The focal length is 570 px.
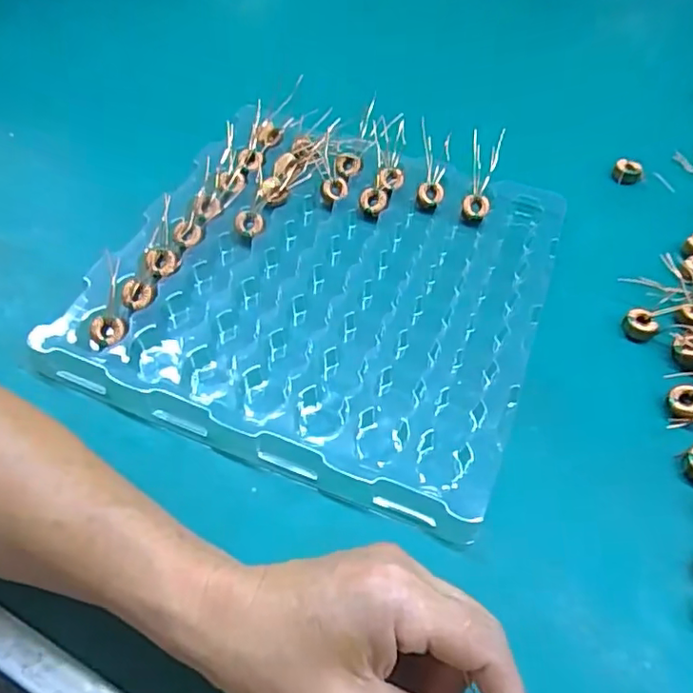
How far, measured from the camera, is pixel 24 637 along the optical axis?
10.66 inches

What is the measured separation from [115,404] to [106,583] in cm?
13.3

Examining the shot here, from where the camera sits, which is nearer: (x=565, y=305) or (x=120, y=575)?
(x=120, y=575)

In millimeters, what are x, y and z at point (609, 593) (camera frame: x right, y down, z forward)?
(138, 130, 301)

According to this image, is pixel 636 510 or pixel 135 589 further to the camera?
pixel 636 510

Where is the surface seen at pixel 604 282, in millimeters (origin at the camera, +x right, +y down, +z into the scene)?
(187, -47, 414)

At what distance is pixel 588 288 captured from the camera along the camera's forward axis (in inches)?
16.22

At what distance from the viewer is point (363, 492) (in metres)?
0.318

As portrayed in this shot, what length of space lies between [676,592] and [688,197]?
327mm

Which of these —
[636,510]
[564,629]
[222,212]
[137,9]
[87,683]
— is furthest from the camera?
[137,9]

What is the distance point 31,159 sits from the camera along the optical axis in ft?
1.642

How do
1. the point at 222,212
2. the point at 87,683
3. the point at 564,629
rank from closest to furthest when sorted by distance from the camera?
the point at 87,683 → the point at 564,629 → the point at 222,212

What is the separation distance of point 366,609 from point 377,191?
0.318 m

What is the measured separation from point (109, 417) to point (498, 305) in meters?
0.267

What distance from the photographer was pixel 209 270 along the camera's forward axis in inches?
15.99

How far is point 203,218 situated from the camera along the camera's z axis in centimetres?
42.8

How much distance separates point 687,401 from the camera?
355 millimetres

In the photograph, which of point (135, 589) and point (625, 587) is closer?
point (135, 589)

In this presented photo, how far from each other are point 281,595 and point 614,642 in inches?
7.01

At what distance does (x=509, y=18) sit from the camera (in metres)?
1.205

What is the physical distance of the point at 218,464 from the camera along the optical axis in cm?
33.4

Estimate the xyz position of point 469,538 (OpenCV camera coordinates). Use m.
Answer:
(0.067, 0.104, 0.310)
